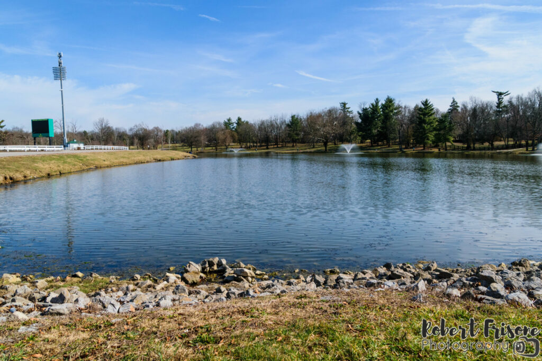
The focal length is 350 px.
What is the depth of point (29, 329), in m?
5.332
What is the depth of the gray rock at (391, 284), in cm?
799.6
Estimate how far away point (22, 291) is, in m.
8.055
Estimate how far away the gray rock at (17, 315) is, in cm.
597.3
